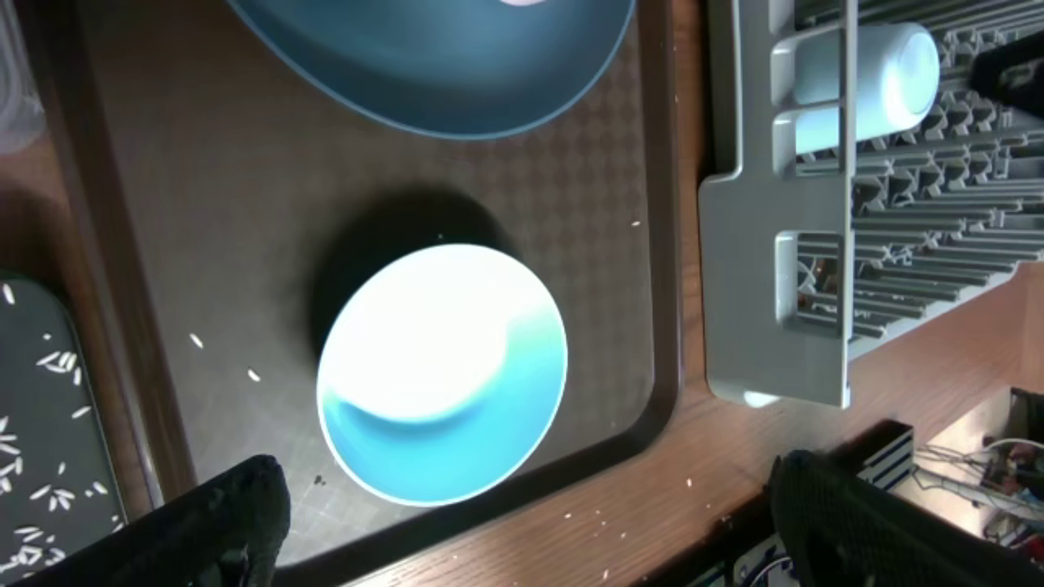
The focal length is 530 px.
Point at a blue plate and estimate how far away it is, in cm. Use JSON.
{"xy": [441, 383], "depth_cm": 28.5}
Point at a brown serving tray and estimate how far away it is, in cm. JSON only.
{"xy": [245, 186], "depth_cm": 22.5}
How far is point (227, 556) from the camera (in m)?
0.079
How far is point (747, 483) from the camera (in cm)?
45.0
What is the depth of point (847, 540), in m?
0.076
